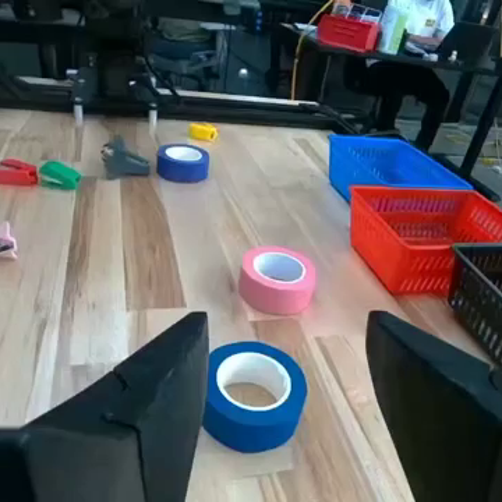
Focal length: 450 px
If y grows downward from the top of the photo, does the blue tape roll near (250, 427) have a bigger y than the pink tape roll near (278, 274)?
Yes.
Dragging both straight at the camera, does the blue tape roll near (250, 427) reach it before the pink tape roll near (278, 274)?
Yes.
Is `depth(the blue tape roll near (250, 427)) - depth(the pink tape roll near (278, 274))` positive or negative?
Negative.
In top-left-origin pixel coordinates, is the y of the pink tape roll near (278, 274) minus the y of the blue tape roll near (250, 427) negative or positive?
Negative.
